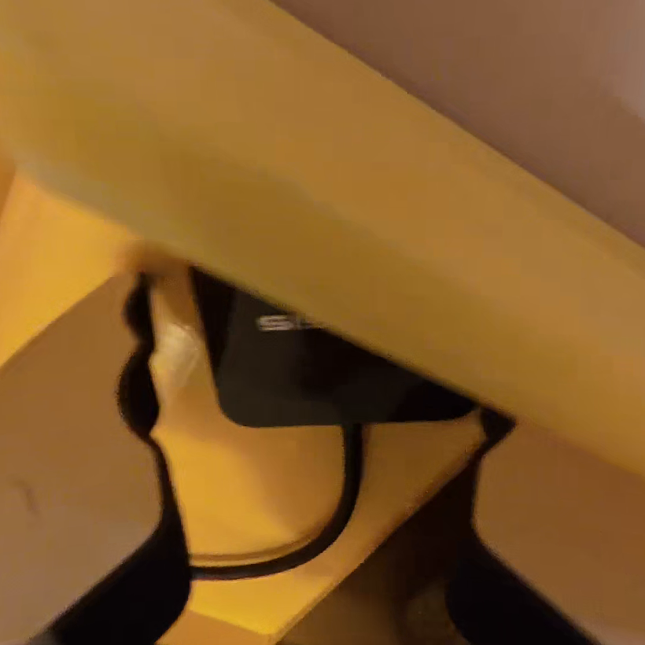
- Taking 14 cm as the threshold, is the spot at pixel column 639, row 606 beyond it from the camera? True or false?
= false
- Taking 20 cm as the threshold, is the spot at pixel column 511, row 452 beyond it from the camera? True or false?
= false
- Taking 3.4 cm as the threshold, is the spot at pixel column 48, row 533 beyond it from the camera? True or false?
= true
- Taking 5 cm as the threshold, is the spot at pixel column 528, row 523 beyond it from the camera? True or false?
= true
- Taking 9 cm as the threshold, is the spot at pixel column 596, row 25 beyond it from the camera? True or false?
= true
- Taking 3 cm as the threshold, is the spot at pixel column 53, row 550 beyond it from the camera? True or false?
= true
